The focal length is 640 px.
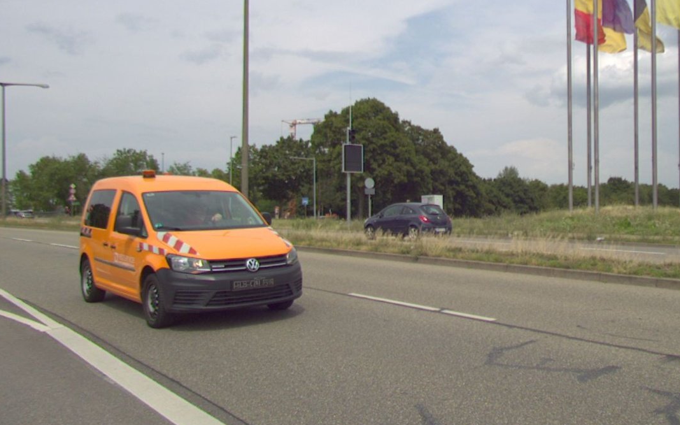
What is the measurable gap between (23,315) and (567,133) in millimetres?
38277

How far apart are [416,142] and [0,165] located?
4208cm

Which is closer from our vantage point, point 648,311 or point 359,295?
point 648,311

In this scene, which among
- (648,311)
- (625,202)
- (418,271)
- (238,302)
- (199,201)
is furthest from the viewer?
(625,202)

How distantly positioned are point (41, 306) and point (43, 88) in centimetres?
4570

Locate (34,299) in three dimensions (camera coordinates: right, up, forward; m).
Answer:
(-4.79, -1.34, 11.01)

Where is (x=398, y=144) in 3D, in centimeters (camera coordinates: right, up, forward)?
(574, 639, 6107)

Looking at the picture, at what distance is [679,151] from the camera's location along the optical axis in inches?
1611

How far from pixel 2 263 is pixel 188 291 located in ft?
39.5

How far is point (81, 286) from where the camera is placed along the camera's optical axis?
9893 mm

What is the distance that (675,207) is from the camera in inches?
1622

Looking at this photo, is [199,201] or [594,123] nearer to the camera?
[199,201]

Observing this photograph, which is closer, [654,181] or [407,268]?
[407,268]

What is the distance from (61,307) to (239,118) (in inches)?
499

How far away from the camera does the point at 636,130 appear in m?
43.7

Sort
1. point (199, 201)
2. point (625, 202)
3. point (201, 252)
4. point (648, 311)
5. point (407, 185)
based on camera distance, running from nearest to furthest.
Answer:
point (648, 311)
point (201, 252)
point (199, 201)
point (625, 202)
point (407, 185)

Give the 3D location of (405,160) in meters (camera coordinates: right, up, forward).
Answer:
(6.32, 4.81, 59.68)

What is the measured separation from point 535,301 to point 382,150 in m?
52.0

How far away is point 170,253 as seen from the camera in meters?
8.38

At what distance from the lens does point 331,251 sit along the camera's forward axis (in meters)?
16.5

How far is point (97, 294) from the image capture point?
9.27 meters

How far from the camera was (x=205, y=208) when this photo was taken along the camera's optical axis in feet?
32.9

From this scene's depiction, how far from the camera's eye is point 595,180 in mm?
38108
